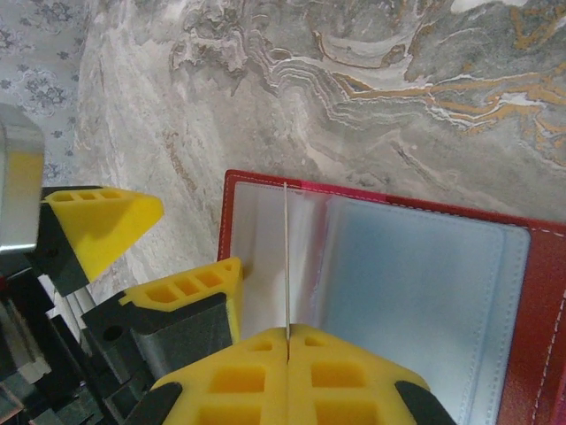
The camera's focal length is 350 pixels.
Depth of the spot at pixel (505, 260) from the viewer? 9.7 cm
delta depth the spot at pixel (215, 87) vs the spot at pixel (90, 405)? 9.0 cm
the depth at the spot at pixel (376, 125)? 13.0 cm
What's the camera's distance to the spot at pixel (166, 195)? 26.5 cm
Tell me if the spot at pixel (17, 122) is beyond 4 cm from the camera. yes
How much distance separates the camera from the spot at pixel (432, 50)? 11.5 cm
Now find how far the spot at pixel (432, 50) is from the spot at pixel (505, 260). 7.2 cm
